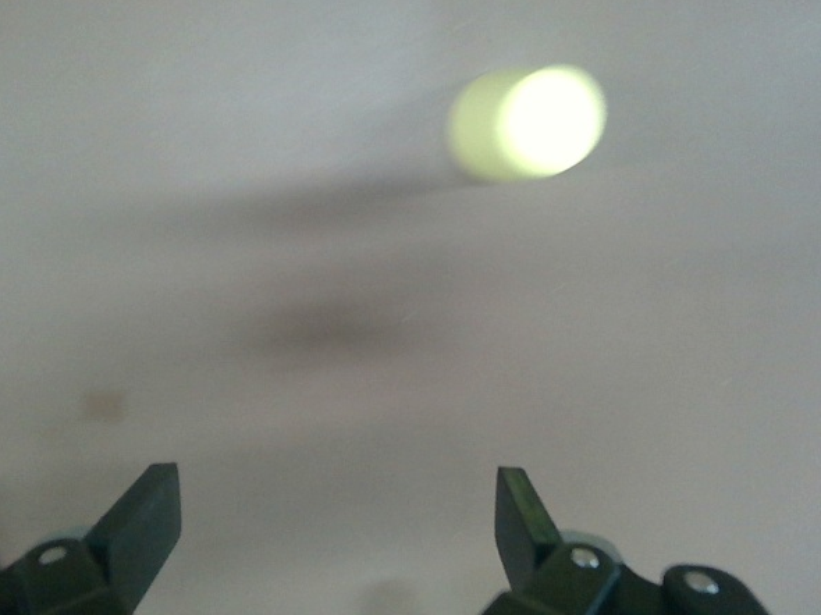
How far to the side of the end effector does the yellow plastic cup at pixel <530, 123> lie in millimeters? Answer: right by 94
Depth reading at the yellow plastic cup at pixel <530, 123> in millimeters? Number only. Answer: 290
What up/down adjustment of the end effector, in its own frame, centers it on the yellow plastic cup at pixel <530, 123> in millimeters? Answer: up by 131
